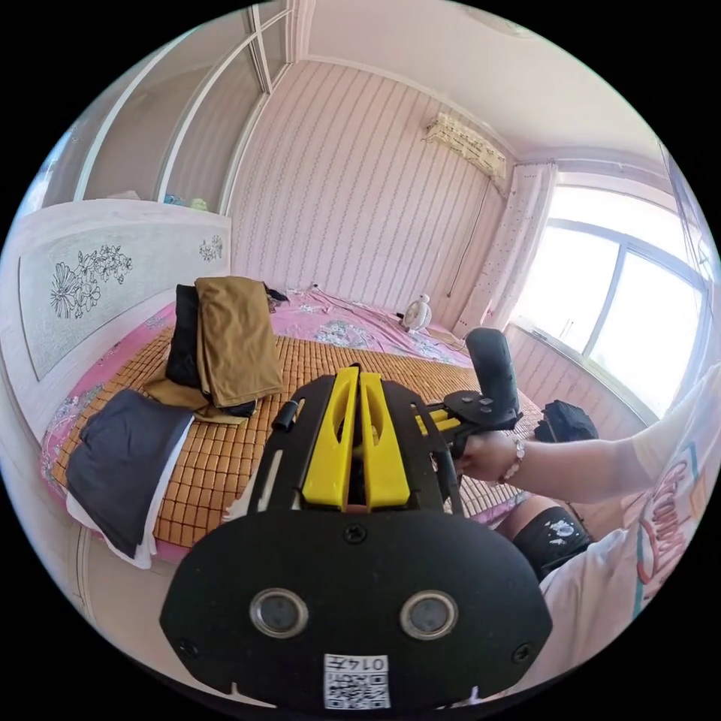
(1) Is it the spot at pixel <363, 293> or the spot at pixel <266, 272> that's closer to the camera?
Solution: spot at pixel <266, 272>
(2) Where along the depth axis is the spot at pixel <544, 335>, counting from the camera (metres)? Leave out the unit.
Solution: 1.8
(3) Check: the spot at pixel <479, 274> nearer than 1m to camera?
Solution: No
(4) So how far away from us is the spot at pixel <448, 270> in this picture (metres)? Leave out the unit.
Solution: 2.2
